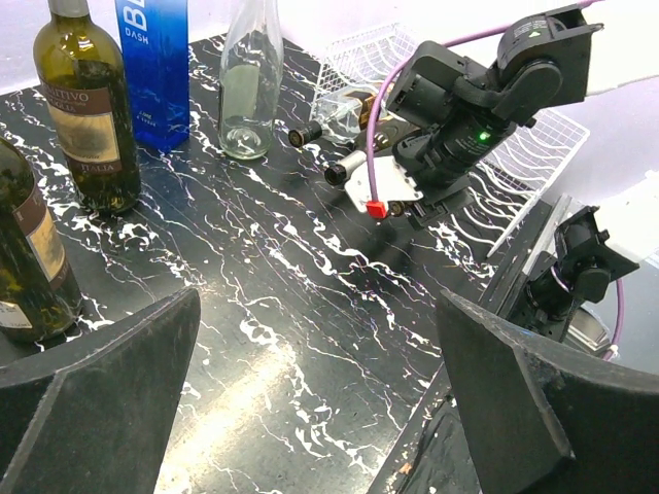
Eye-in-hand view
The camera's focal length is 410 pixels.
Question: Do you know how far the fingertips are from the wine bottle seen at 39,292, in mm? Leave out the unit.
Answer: 295

